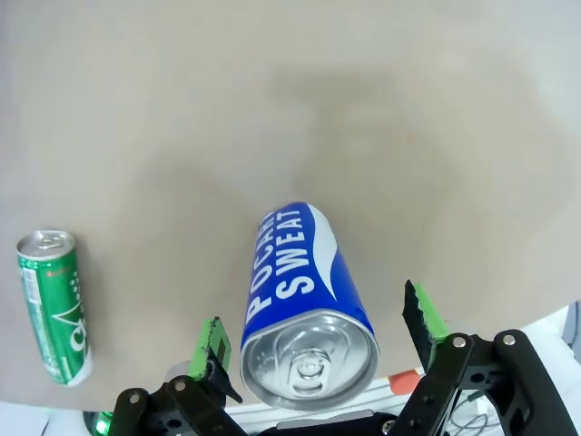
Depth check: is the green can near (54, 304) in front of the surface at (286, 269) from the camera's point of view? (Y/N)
N
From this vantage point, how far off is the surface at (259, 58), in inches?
7.7 inches
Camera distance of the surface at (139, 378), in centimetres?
27.6 centimetres
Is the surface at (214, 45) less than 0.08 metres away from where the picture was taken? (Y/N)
N
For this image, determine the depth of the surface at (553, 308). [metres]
0.274 metres
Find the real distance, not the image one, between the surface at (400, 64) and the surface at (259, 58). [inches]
3.8 inches
